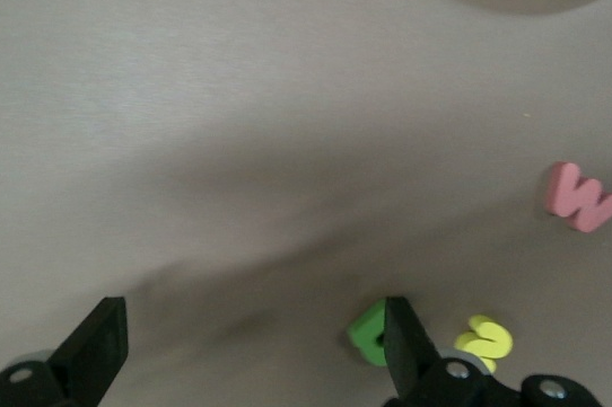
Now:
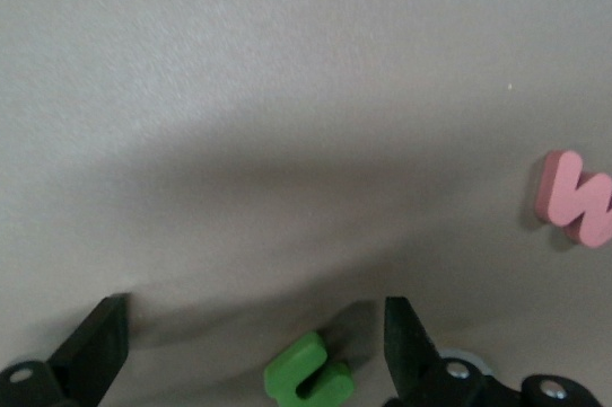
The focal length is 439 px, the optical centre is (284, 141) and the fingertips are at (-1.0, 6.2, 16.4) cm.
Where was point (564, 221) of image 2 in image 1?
[566, 214]
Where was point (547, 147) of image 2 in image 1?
[552, 158]
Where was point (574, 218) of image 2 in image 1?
[573, 211]
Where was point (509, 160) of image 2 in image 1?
[520, 167]
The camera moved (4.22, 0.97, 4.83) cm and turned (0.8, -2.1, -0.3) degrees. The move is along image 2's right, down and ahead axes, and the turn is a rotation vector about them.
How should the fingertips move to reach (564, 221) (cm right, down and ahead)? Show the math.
Same point in image 1: (566, 214)
Lens distortion: small
With the camera's turn undone = (566, 214) rotated by (-0.8, 2.1, 0.3) degrees = (590, 224)
Parallax in x = 590 - 564 = 26 px
Pixels from centre = 590 - 284 = 306 px
Depth = (focal length * move right - pixels from centre * move ahead) / parallax = (439 * 4.22 - 306 * 4.83) / 26 = (1852.58 - 1477.98) / 26 = 374.6 / 26 = 14.4 cm
Right of the camera = (x - centre x) * depth / focal length = (564 - 284) * 14.4 / 439 = 9.2 cm
Down from the camera = (y - centre y) * depth / focal length = (221 - 141) * 14.4 / 439 = 2.6 cm
From the fingertips = (right, down, depth) - fingertips = (9.2, 2.6, 14.4) - (-1.0, 6.2, 16.4) = (10.2, -3.6, -2.0) cm
Between the fingers? no
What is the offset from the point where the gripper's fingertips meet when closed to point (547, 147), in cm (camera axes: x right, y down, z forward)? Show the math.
Same point in image 1: (552, 158)
Lens distortion: small
With the camera's turn undone = (552, 158) rotated by (-0.8, 2.1, 0.3) degrees = (575, 166)
Parallax in x = 575 - 547 = 28 px
Pixels from centre = 575 - 284 = 291 px
Depth = (focal length * move right - pixels from centre * move ahead) / parallax = (439 * 4.22 - 291 * 4.83) / 28 = (1852.58 - 1405.53) / 28 = 447.05 / 28 = 16.0 cm
Right of the camera = (x - centre x) * depth / focal length = (547 - 284) * 16.0 / 439 = 9.6 cm
Down from the camera = (y - centre y) * depth / focal length = (147 - 141) * 16.0 / 439 = 0.2 cm
From the fingertips = (right, down, depth) - fingertips = (9.6, 0.2, 16.0) - (-1.0, 6.2, 16.4) = (10.6, -6.0, -0.4) cm
Between the fingers? no
